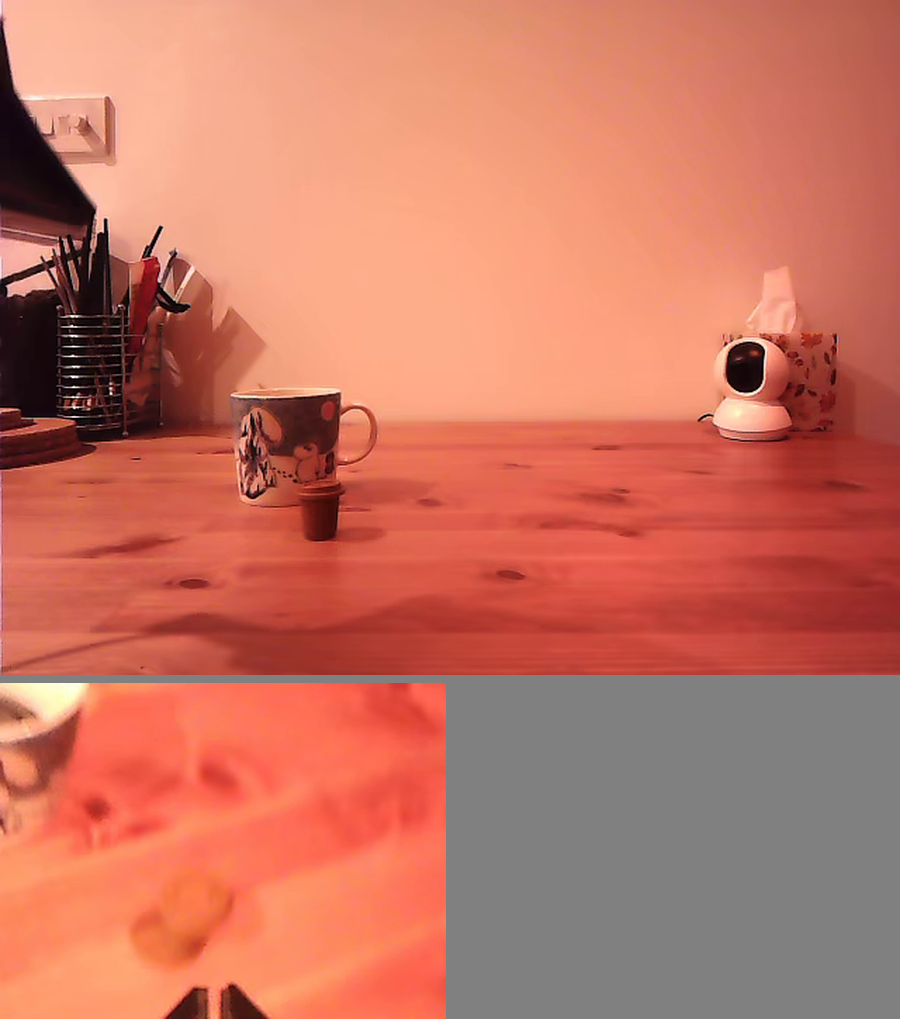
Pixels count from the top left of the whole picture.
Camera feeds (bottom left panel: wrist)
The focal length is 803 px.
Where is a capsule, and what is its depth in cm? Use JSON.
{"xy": [186, 910], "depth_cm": 31.9}
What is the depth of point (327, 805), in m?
0.413
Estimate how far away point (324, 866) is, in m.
0.388
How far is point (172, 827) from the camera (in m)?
0.386
